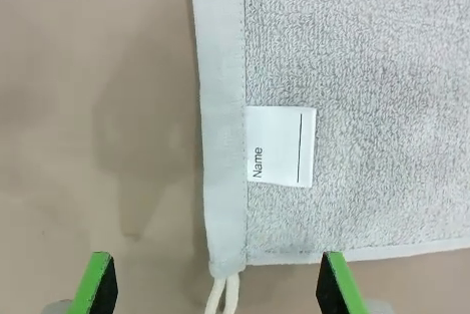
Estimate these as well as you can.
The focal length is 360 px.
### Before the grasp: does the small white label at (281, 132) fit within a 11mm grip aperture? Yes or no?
No

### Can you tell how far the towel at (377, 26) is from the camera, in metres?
The depth is 0.123m.

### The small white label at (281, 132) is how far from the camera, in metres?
Around 0.140m.

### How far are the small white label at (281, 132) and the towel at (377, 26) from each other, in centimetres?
It comes to 5.8cm.

